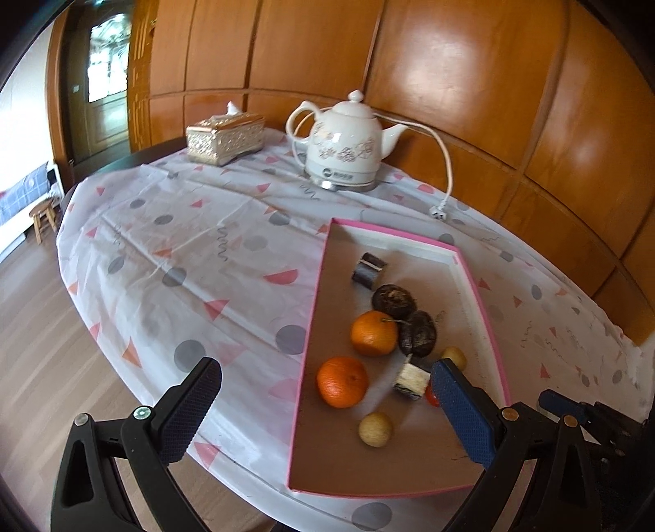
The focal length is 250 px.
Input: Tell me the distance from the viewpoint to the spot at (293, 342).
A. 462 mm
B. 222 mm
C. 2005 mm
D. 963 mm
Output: B.
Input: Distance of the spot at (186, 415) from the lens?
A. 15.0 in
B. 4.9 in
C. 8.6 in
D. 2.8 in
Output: D.
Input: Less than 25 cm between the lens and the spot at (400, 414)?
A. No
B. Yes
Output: B.
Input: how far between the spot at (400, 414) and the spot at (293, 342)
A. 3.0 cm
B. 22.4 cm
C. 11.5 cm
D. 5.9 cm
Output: C.
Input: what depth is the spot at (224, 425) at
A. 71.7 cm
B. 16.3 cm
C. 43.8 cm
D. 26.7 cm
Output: B.
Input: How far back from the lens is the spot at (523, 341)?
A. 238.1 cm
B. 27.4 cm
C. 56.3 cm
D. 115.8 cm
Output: B.
